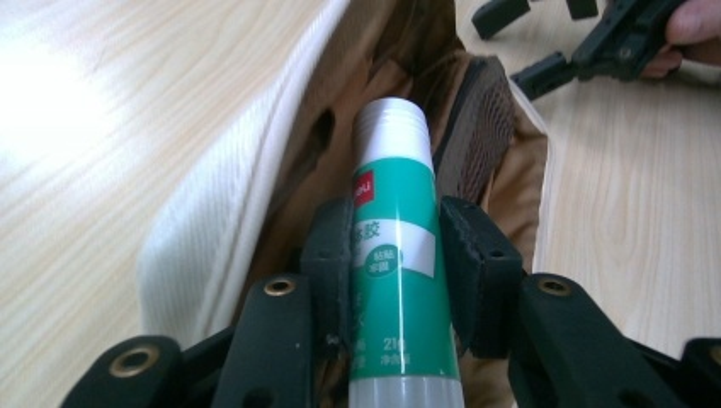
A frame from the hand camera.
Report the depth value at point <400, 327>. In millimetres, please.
78
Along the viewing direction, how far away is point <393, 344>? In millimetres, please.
77
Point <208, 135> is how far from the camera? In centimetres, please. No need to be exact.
22
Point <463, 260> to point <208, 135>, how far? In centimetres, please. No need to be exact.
18
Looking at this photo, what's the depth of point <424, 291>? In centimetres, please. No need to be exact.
8
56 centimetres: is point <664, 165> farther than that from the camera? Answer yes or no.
no
